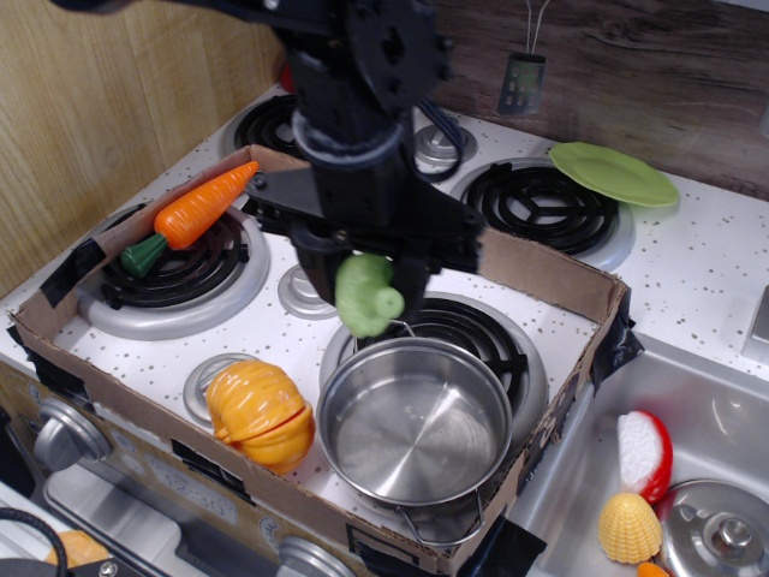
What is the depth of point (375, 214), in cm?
28.7
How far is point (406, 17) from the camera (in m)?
0.22
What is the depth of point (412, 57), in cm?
23.6
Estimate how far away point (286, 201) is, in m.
0.30
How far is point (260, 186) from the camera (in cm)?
31.0
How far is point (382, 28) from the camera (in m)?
0.22
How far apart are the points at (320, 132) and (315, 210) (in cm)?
4.6
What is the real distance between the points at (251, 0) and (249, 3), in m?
0.001
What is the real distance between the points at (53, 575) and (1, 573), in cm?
1.9
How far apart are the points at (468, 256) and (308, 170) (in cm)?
7.8
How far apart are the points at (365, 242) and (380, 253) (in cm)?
0.8
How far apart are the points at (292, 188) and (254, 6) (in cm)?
12.7
